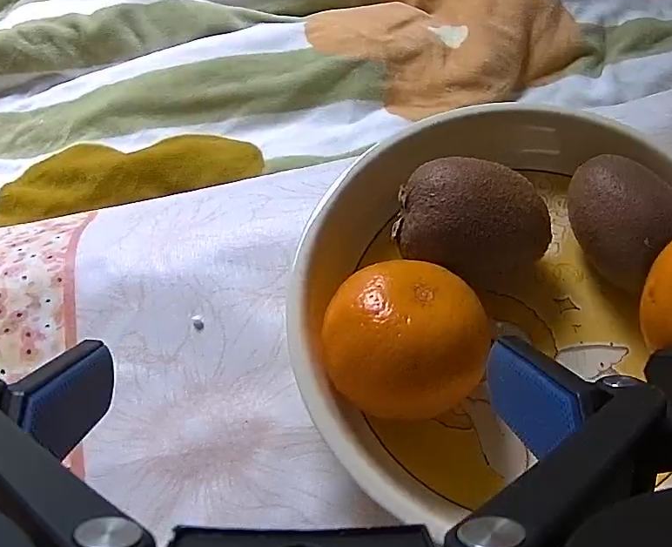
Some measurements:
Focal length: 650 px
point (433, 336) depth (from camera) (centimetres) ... 21.1
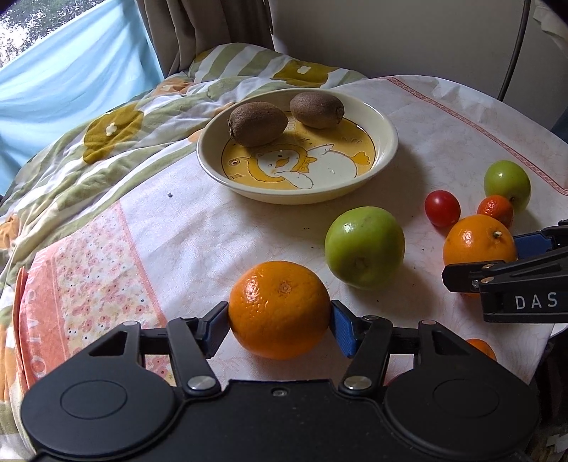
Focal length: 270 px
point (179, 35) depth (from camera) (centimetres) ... 80.2
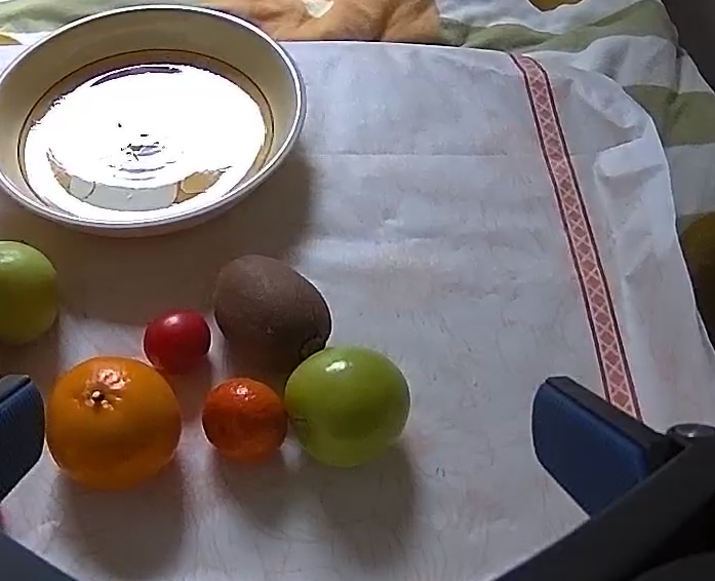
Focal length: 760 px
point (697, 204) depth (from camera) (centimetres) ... 69.3
